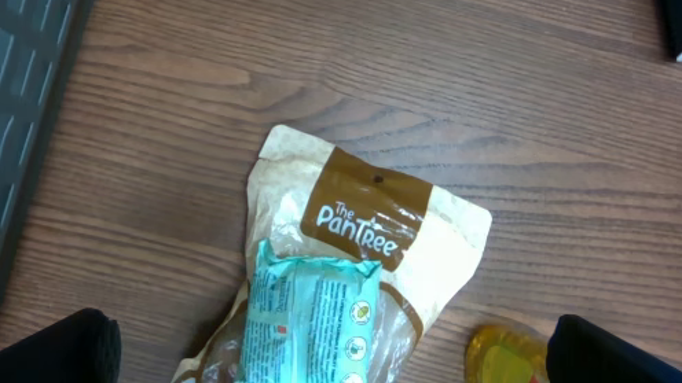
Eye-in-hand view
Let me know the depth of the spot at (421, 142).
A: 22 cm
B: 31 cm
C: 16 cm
B: 31 cm

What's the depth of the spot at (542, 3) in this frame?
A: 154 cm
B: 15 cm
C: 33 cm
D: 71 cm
C: 33 cm

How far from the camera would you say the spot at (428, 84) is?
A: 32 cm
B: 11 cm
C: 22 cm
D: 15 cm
A: 32 cm

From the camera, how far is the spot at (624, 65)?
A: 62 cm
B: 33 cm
B: 33 cm

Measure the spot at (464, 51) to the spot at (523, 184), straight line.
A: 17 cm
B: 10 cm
B: 10 cm

